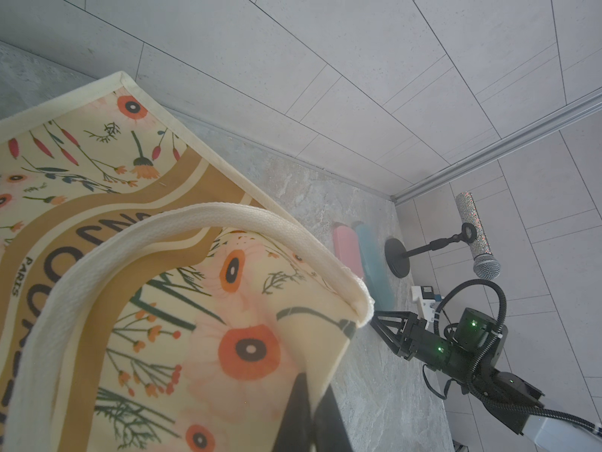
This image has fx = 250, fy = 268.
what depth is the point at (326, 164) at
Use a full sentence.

Seen from the camera, the point at (326, 164) lies at a depth of 64.5 cm.

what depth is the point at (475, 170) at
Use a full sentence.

Seen from the camera, the point at (475, 170) lies at a depth of 73.6 cm.

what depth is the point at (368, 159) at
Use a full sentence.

Seen from the camera, the point at (368, 159) lies at a depth of 65.6 cm.

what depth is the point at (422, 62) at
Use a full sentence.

Seen from the camera, the point at (422, 62) lies at a depth of 42.7 cm.

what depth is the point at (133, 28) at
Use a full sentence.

Seen from the camera, the point at (133, 28) lies at a depth of 32.9 cm.

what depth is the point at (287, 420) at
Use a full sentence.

Seen from the camera, the point at (287, 420) lies at a depth of 7.1 cm.

